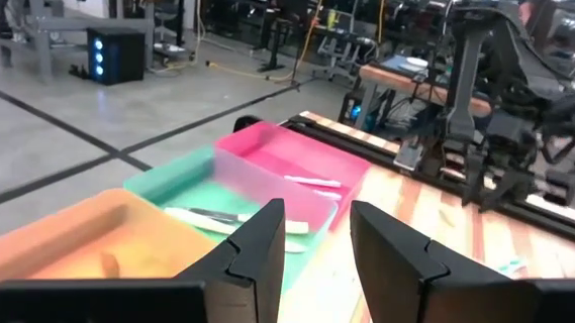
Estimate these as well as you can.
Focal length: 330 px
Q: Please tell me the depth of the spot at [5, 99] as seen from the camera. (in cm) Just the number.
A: 235.2
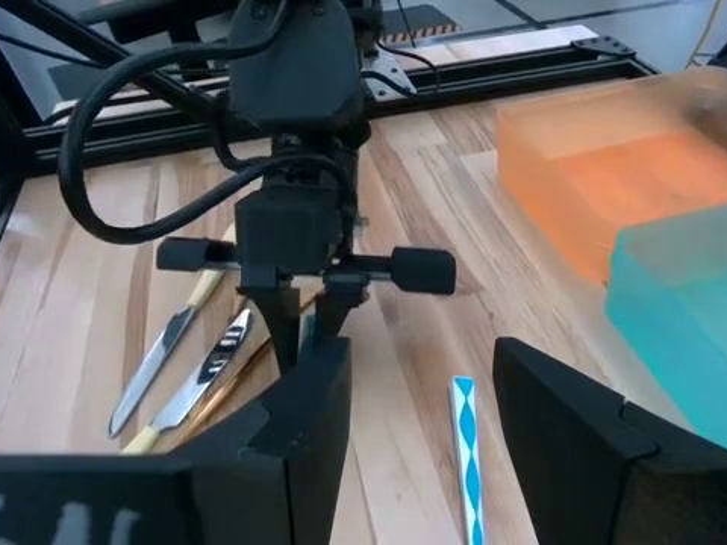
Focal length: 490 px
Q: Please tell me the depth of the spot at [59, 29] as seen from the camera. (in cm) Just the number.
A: 45.3
